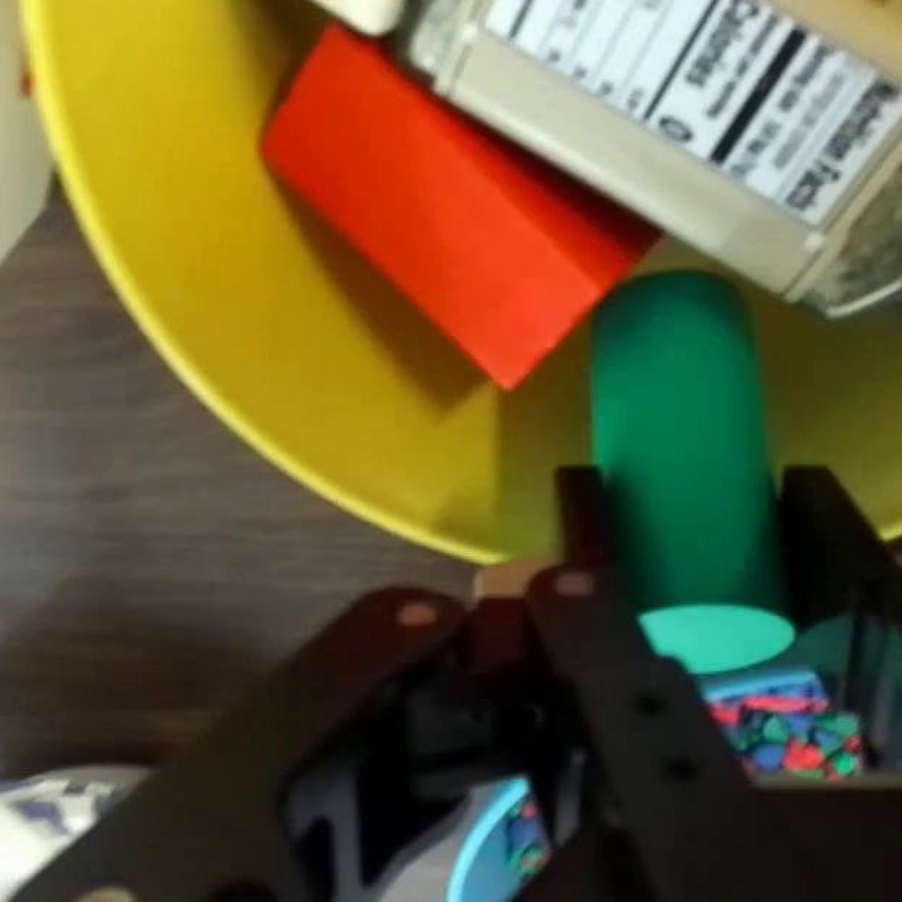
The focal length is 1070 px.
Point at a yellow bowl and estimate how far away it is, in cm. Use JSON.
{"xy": [361, 419], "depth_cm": 17.8}
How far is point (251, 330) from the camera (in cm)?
16.7
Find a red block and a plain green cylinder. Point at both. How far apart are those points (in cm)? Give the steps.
Red block: at (491, 237), depth ≈ 16.0 cm
Plain green cylinder: at (679, 400), depth ≈ 16.3 cm
Offset across the image ≈ 3.8 cm
Depth offset = 16.3 - 16.0 = 0.3 cm
Straight-line distance = √(offset across the image² + depth offset²) = √(3.8² + 0.3²) = 3.8 cm
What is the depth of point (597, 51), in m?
0.14
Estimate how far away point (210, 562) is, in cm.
27.5
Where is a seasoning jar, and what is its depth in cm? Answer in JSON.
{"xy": [692, 43], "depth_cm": 13.8}
